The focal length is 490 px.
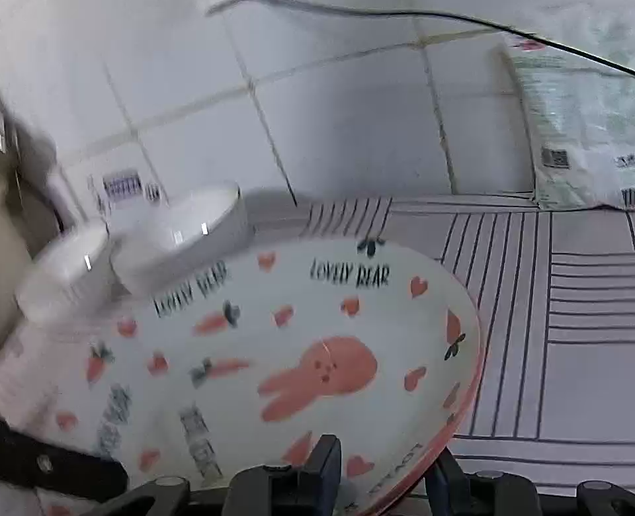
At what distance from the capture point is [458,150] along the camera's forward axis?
36.8 centimetres

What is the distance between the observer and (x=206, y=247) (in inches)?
13.23

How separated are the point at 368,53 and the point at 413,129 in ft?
0.228

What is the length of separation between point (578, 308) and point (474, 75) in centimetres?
18.6

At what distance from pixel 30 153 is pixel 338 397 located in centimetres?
55.1

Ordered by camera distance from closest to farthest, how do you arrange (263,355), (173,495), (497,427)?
(173,495), (497,427), (263,355)

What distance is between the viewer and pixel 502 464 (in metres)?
0.180

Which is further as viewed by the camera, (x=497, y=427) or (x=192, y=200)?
(x=192, y=200)

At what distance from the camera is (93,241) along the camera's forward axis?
464 mm

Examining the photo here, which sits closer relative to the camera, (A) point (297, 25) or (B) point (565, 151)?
(B) point (565, 151)

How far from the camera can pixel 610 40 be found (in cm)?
24.5

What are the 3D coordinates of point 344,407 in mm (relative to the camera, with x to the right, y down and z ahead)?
(10, 58, 186)

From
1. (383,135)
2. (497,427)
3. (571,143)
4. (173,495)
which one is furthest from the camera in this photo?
(383,135)

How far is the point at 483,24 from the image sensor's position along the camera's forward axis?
30.1 centimetres

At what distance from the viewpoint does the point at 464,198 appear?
36.9 centimetres

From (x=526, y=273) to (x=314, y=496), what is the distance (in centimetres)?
22.1

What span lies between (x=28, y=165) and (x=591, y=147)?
0.620 m

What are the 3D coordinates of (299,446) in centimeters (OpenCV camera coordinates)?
(-0.8, 7.1, 17.9)

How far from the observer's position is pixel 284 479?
0.319ft

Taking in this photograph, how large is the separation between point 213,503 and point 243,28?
0.368 m

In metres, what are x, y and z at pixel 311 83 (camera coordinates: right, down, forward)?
(-0.007, -0.140, 0.379)

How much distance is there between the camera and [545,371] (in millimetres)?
210

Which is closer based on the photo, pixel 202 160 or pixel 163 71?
pixel 163 71
